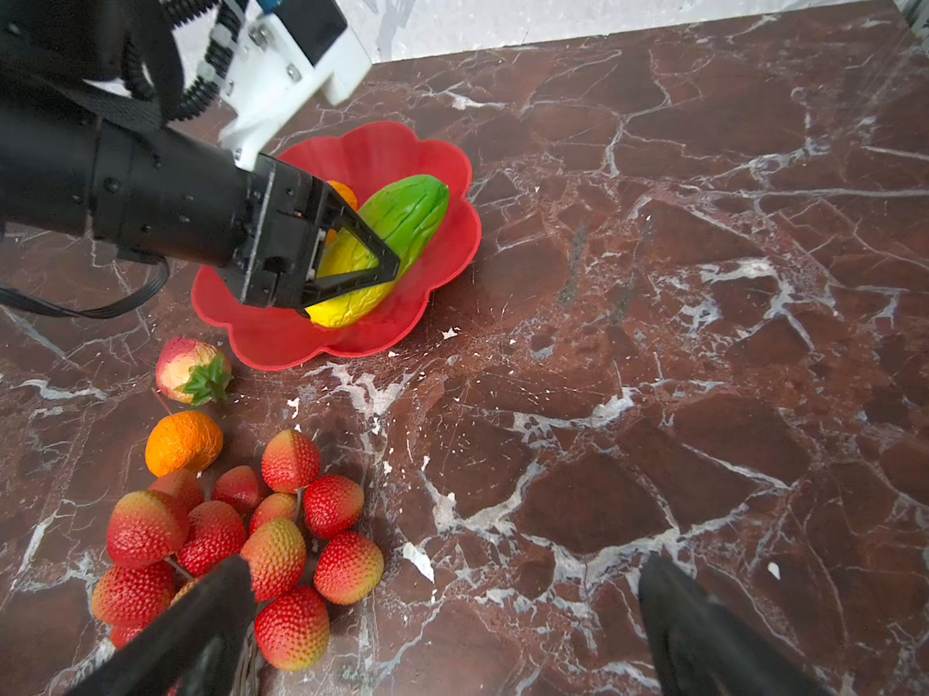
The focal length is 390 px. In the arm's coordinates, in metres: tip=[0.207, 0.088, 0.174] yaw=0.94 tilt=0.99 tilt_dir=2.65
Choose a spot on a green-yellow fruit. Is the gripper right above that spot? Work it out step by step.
Green-yellow fruit: at (411, 207)
Where the gripper would land: (496, 579)
Offset right in the picture: about -0.032 m
Offset up in the picture: about 0.202 m
Picture right, in the arm's axes = (cos(yaw), sin(yaw)) = (cos(0.94), sin(0.94)) = (0.590, 0.808)
Picture up, in the arm's axes = (-sin(yaw), cos(yaw)) = (-0.808, 0.590)
Move = offset right * picture right + offset up * picture up = -0.032 * (0.590, 0.808) + 0.202 * (-0.808, 0.590) = (-0.182, 0.093) m
Target = tip + move = (0.207, 0.088) + (-0.182, 0.093) = (0.025, 0.181) m
Length of the move = sqrt((-0.182)^2 + 0.093^2) = 0.204 m
Lined up (within 0.02 m)? 0.204 >= 0.02, so no
